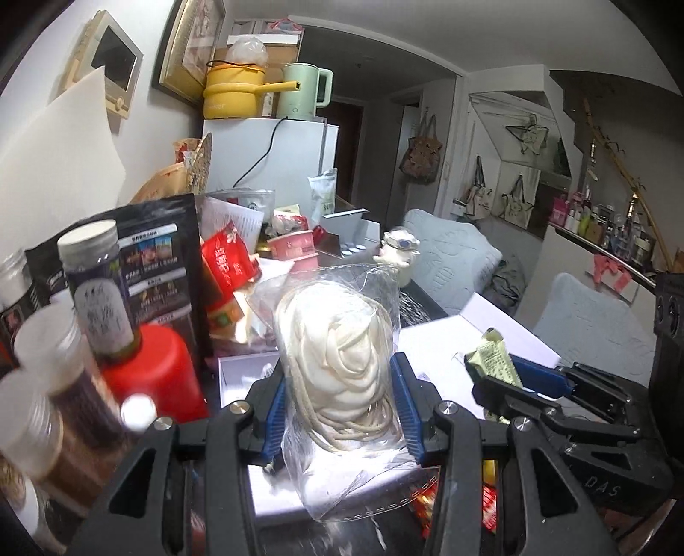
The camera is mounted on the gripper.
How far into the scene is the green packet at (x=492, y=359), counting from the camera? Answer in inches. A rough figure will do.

Somewhere near 5 inches.

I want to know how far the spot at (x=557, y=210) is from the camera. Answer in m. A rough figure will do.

Depth: 1.25 metres.

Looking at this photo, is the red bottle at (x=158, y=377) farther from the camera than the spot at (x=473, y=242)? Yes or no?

No.

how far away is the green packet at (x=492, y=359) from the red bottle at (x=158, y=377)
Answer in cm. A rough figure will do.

Straight line: 26 centimetres.

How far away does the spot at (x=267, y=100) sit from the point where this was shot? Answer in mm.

It's about 877 millimetres away.

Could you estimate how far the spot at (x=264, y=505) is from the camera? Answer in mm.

Roughly 206 millimetres from the viewpoint.

